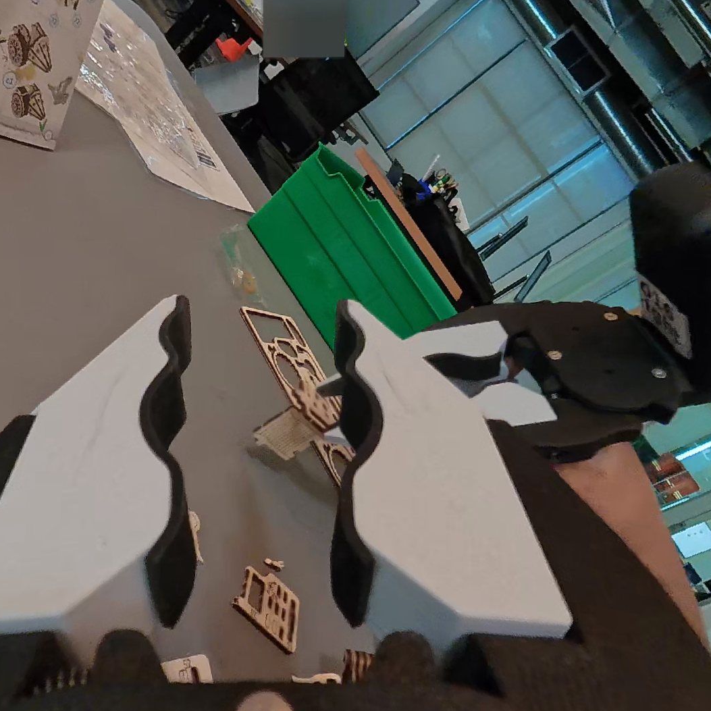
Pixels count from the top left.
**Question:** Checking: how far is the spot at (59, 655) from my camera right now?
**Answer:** about 57 mm

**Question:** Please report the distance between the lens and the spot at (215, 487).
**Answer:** about 250 mm

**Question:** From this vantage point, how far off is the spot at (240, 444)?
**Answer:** about 291 mm

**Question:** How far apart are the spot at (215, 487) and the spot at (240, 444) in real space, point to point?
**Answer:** about 43 mm

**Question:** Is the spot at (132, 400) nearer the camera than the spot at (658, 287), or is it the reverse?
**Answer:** the spot at (132, 400)

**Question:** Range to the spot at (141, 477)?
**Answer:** about 77 mm

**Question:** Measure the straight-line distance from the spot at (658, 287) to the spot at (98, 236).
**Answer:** about 273 mm

